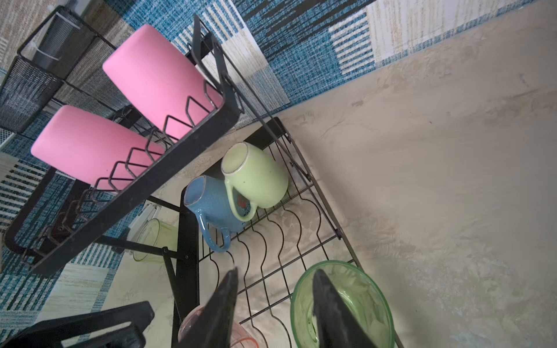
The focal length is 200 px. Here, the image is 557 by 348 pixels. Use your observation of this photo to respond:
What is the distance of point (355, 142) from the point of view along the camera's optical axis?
36.0 centimetres

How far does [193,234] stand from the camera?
42.2cm

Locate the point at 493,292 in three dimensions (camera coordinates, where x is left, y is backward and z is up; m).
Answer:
(-0.222, -0.199, -0.114)

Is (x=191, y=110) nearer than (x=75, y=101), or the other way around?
(x=191, y=110)

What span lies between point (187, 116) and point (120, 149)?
100 mm

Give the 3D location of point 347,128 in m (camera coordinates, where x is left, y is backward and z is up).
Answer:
(-0.142, -0.382, 0.079)

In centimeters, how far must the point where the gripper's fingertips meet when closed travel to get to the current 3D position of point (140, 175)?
14.0

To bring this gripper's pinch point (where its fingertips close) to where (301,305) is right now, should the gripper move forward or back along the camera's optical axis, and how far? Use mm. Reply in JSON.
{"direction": "forward", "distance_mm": 90}

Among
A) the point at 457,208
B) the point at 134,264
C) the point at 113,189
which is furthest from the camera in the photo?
the point at 134,264

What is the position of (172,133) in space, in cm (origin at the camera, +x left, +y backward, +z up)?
(11.5, -21.8, 4.0)

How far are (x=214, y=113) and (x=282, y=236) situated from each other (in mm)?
248

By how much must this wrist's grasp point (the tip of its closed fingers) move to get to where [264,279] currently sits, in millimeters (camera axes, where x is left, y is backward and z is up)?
(18, -217, -108)

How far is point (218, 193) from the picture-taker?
1.081ft

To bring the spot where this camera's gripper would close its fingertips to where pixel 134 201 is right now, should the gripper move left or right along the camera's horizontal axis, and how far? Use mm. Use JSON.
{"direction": "left", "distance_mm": 128}

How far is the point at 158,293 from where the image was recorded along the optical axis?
1.505 ft

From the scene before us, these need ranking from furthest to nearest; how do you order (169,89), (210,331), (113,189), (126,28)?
1. (126,28)
2. (113,189)
3. (169,89)
4. (210,331)

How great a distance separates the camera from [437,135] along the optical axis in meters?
0.295

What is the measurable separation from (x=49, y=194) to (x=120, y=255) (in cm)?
26.5

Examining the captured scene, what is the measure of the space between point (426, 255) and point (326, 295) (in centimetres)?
23.5

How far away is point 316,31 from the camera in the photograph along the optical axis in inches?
15.55

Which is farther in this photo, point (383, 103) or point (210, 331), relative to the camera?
point (383, 103)

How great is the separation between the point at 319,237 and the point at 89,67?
66.0cm

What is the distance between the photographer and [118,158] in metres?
0.225

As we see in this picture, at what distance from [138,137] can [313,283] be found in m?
0.266

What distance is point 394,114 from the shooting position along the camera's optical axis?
346 millimetres

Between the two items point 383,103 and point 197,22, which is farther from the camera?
point 383,103

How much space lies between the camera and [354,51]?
41.7 centimetres
